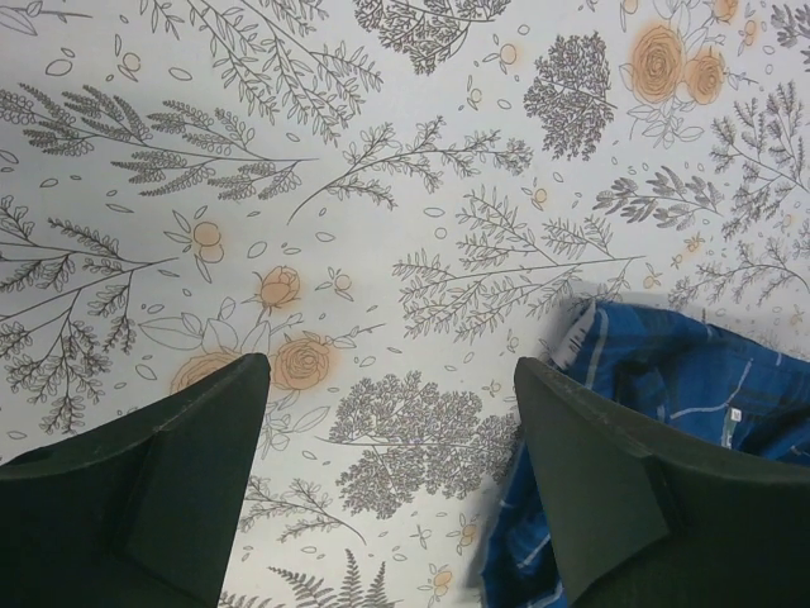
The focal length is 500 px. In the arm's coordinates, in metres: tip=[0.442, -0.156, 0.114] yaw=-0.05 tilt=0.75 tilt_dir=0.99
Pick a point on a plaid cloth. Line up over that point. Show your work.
Plaid cloth: pixel (639, 374)
Going straight down, the gripper lands at: (308, 301)
Gap right in the image ≈ 0.181 m
Gap up in the image ≈ -0.051 m
Image right, in the arm's axes = (cos(yaw), sin(yaw)) = (cos(-0.05), sin(-0.05)) = (0.999, -0.050)
Image up, in the arm's axes = (-sin(yaw), cos(yaw)) = (0.050, 0.999)
Move = gap right × image right + gap up × image up = 0.181 × (0.999, -0.050) + (-0.051) × (0.050, 0.999) = (0.178, -0.060) m
Goal = tip + move = (0.442, -0.156) + (0.178, -0.060) = (0.620, -0.216) m
Distance to move = √(0.178² + (-0.060)²) = 0.188 m
Lined up already (within 0.02 m)? 0.188 ≥ 0.02, so no
